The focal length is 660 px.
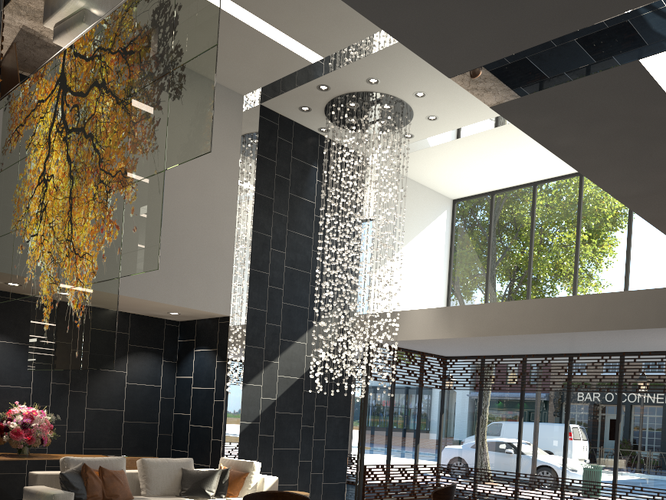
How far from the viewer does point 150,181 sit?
4100 millimetres

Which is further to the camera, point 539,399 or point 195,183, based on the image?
point 539,399

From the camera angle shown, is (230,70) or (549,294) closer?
(230,70)

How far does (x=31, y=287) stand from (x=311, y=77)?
550 centimetres

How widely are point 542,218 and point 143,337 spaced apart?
23.8 feet

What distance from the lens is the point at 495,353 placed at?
1182 cm

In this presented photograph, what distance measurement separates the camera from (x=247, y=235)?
9.90 metres

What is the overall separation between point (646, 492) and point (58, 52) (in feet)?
33.3

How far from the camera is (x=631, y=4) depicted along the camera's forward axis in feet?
7.64

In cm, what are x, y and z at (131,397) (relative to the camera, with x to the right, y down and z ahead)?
(-297, 213, 954)

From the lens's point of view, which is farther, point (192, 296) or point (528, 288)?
point (528, 288)

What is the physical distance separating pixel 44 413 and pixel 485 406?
25.3 feet

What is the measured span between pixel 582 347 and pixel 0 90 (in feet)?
30.2

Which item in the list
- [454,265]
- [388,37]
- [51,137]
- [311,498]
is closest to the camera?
[51,137]

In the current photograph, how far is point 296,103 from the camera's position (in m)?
10.3

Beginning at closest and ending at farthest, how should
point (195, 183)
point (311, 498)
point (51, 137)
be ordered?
point (51, 137) → point (195, 183) → point (311, 498)

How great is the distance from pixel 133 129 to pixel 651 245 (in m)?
9.02

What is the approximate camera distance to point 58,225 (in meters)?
4.95

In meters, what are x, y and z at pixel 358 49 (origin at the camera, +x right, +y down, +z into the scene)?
(0.31, -2.35, 8.88)

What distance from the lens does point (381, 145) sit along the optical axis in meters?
11.5

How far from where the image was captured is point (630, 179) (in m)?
3.69

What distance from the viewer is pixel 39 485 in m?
6.46

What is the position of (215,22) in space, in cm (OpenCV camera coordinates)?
(-62, -115, 388)
